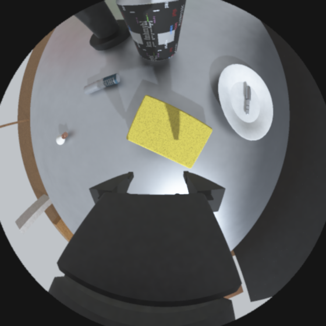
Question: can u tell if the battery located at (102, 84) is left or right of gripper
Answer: Horizontally, the battery located at (102, 84) is offset from the gripper to the left.

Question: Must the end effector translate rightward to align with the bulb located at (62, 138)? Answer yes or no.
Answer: no

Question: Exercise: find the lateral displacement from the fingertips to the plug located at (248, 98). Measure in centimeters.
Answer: I need to move sideways to line up with the plug located at (248, 98), and the move is 15.5 cm right.

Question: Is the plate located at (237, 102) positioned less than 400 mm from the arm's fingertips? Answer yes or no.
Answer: yes

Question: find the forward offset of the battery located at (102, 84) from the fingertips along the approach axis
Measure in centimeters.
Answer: For the fingertips to be even with the battery located at (102, 84), the arm must advance 3.3 cm.

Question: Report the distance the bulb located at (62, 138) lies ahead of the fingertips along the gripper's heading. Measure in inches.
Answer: In the gripper's forward direction, the gap from the tips to the bulb located at (62, 138) measures 1.3 in.

